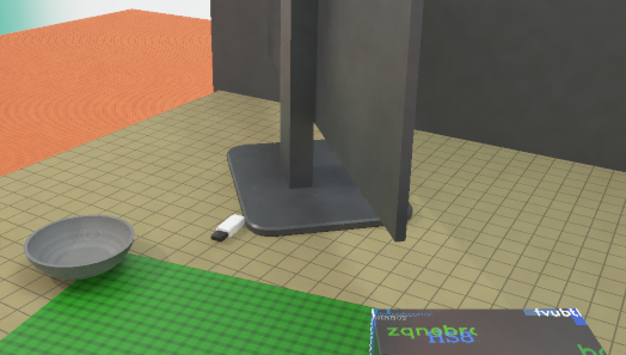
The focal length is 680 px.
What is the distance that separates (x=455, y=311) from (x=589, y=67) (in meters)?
0.48

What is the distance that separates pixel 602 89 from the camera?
783 mm

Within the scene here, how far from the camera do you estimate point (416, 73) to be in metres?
0.43

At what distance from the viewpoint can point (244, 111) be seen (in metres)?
0.98

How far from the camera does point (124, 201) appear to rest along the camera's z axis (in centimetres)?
71.1

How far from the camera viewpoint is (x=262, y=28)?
99.2 cm

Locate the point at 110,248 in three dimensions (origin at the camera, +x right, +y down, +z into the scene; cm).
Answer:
(-18.1, 6.2, 61.2)

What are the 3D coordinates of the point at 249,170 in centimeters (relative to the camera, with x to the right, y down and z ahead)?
(-7.2, -0.8, 76.5)

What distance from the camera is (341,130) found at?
1.967ft

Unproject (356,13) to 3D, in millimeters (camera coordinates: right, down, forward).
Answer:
(34, -128, 525)

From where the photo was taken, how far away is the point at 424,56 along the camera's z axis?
0.88 metres

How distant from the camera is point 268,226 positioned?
2.118ft

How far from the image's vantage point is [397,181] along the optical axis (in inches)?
18.28
